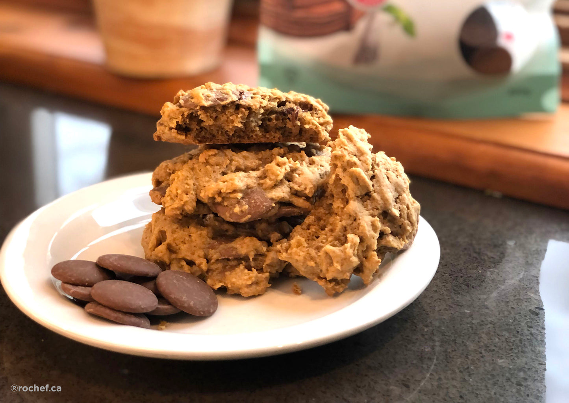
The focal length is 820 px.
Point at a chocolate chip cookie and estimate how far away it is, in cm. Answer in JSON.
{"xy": [242, 180], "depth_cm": 34.6}
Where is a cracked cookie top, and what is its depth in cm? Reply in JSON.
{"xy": [243, 116], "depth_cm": 35.1}
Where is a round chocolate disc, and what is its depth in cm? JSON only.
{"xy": [125, 296], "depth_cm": 31.5}
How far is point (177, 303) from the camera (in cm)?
32.4
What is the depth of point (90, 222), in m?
0.39
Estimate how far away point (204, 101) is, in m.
0.34
